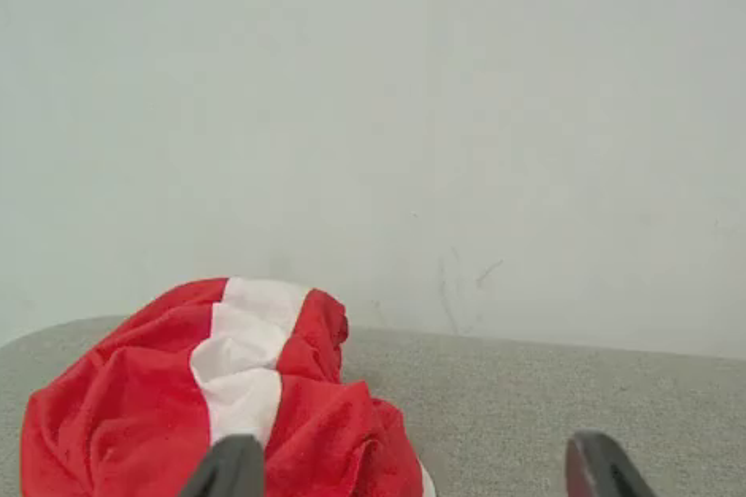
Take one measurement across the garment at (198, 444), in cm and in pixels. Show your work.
Physical size ≈ 13.6 cm
Endpoints: (23, 493), (372, 397)
Apparent size = √((372 − 23)² + (493 − 397)²) = 362 px
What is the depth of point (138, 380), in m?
0.34
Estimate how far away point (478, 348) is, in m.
0.50
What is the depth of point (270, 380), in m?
0.33
